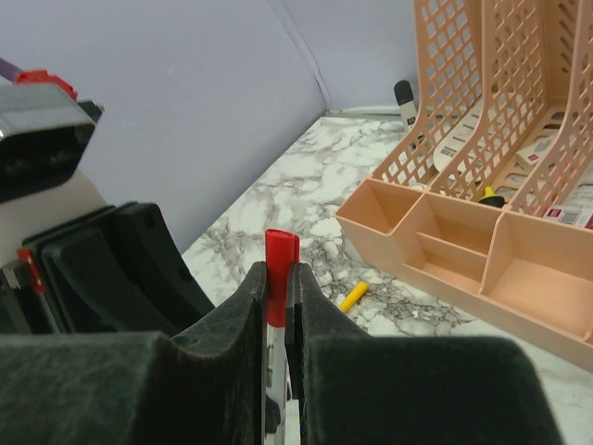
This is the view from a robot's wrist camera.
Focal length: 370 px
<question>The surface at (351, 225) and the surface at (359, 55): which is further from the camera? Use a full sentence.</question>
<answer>Between the surface at (359, 55) and the surface at (351, 225), the one that lies farther from the camera is the surface at (359, 55).</answer>
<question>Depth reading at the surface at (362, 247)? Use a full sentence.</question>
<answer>From where the picture was taken, the surface at (362, 247) is about 16.7 inches away.</answer>
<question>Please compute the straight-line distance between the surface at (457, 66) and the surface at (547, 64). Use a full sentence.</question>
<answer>The direct distance between the surface at (457, 66) and the surface at (547, 64) works out to 4.0 inches.</answer>
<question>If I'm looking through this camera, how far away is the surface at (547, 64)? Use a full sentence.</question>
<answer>Seen from the camera, the surface at (547, 64) lies at a depth of 17.3 inches.</answer>
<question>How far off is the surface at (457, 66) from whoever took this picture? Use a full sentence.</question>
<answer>As far as I can tell, the surface at (457, 66) is 18.4 inches from the camera.</answer>
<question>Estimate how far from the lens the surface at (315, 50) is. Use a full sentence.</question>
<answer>In camera coordinates, the surface at (315, 50) has a depth of 29.0 inches.</answer>
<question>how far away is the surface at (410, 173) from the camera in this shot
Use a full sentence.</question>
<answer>The surface at (410, 173) is at a depth of 18.3 inches.</answer>
